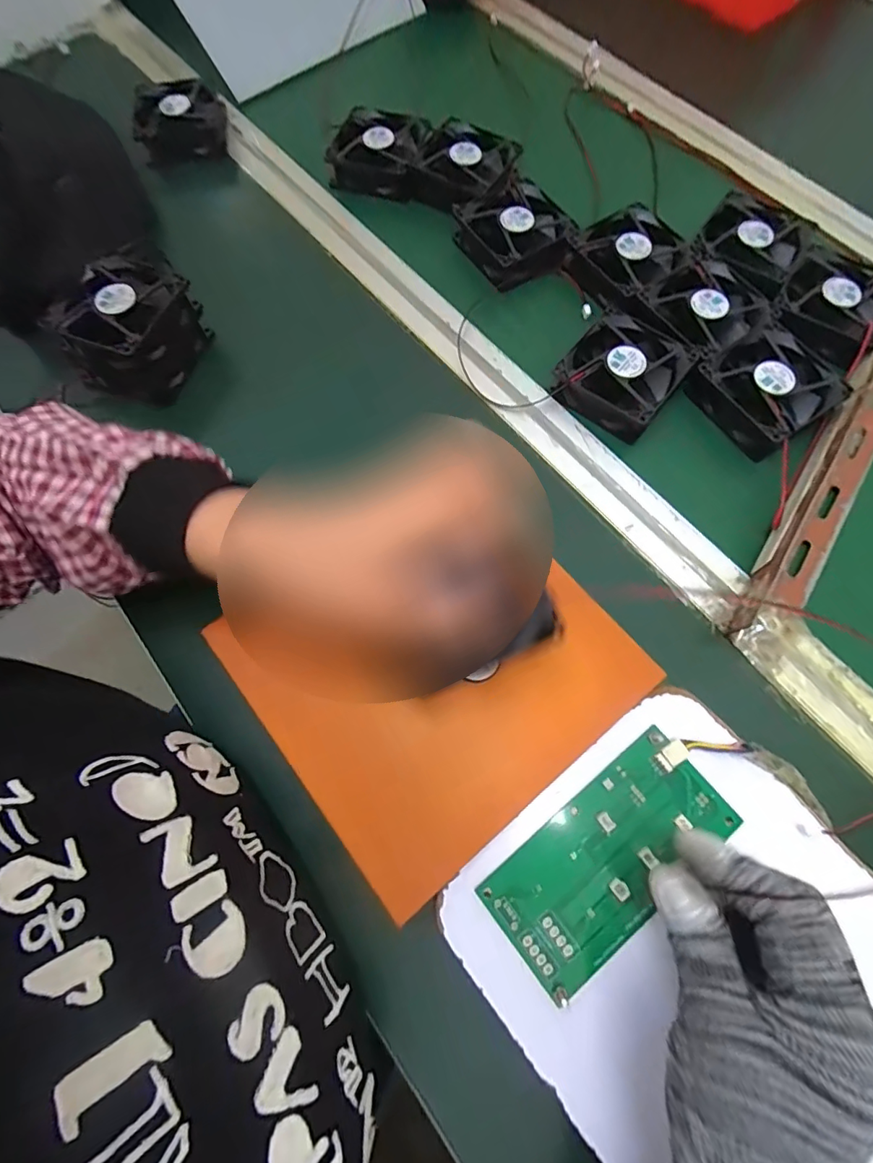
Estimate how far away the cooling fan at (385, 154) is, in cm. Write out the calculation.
Opposite edges: (332, 136), (416, 162)
True size ~ 8.3 cm
Size in the image = sqrt((416 - 332)**2 + (162 - 136)**2) = 88 px
Focal length ~ 500 px
Distance from the camera = focal length * true size / size in the image = 500 * 8.3 / 88 = 47.2 cm
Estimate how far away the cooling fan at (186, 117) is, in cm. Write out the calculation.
Opposite edges: (132, 122), (227, 122)
True size ~ 9.5 cm
Size in the image = 227 - 132 = 95 px
Distance from the camera = focal length * true size / size in the image = 500 * 9.5 / 95 = 50.0 cm
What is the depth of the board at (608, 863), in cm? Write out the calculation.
Opposite edges: (516, 951), (703, 776)
True size ~ 13.6 cm
Size in the image = sqrt((703 - 516)**2 + (951 - 776)**2) = 256 px
Distance from the camera = focal length * true size / size in the image = 500 * 13.6 / 256 = 26.6 cm
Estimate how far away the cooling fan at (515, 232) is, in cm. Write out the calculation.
Opposite edges: (484, 198), (553, 272)
True size ~ 8.8 cm
Size in the image = sqrt((553 - 484)**2 + (272 - 198)**2) = 101 px
Distance from the camera = focal length * true size / size in the image = 500 * 8.8 / 101 = 43.6 cm
